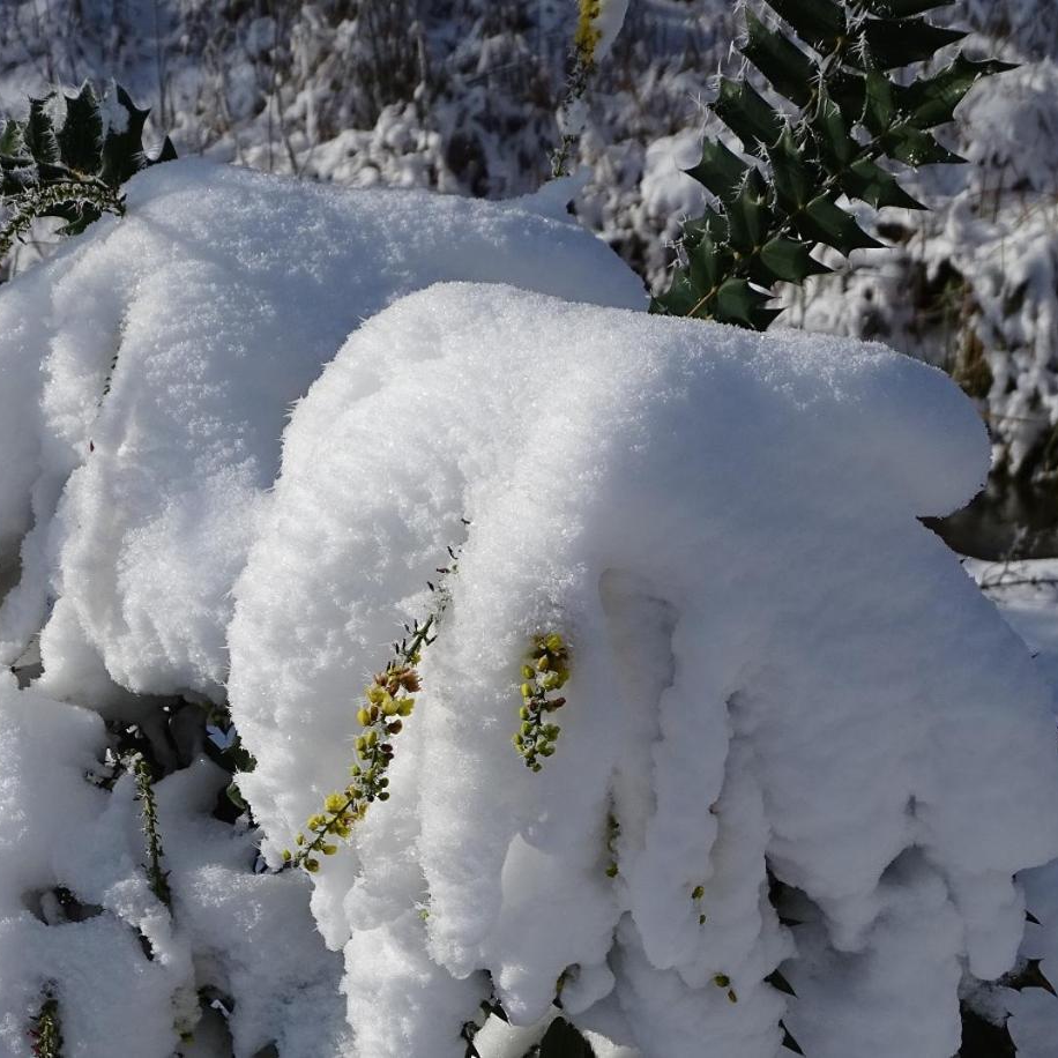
1. what depth is the yellow blossom cluster near (539, 698) at
Roughly is fine.
around 96 centimetres
2. The green leaf near (903, 42) — depth? Roughly is fine.
around 131 centimetres
3. Camera-to-dark green holly leaf near (946, 90) range? Roughly is fine.
around 128 centimetres
4. When you look at this picture and think about how far things are from the camera, which would you say is nearer, pixel (931, 639) or the thick snow cap near (150, 416)?
pixel (931, 639)
5. how far away is the dark green holly leaf near (946, 90) from pixel (542, 430)
Roughly is fine.
around 45 centimetres
6. What depth does the camera see pixel (615, 759) at? Roughly is fine.
around 100 centimetres
7. From the camera, how far is pixel (835, 652)? Roughly is fine.
around 101 centimetres
8. Is pixel (542, 430) in excess of 50 centimetres from the lens? (Y/N)
Y
